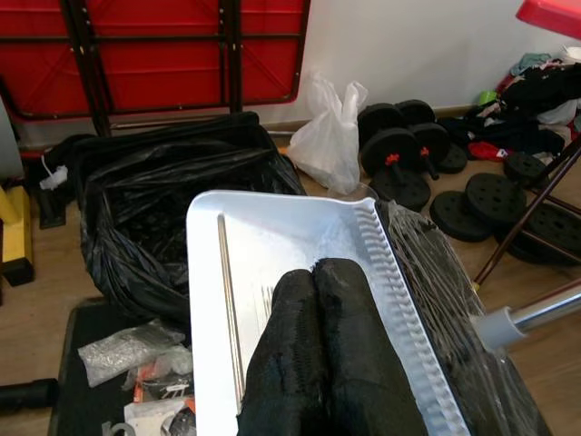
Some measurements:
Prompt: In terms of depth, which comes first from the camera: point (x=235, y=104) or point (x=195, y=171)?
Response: point (x=195, y=171)

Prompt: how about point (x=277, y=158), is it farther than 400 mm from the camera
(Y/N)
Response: Y

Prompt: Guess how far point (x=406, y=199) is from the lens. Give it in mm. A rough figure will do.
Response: ~1222 mm

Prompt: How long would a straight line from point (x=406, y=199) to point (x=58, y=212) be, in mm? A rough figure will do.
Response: ~1080 mm

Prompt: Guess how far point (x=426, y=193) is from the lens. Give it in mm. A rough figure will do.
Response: ~1253 mm

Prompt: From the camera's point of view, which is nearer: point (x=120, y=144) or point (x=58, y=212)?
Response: point (x=120, y=144)

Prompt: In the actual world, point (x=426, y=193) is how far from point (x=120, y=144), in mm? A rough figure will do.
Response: ~945 mm

